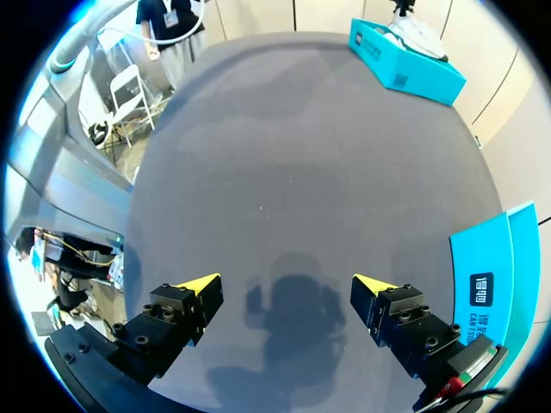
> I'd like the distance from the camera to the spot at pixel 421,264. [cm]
22.5
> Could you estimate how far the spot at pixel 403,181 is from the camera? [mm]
272
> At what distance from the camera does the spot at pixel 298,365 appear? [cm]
19.3
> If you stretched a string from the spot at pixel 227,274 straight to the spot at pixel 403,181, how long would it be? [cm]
32.8
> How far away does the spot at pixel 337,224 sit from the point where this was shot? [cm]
25.6
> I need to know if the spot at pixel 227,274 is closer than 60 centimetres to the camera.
yep
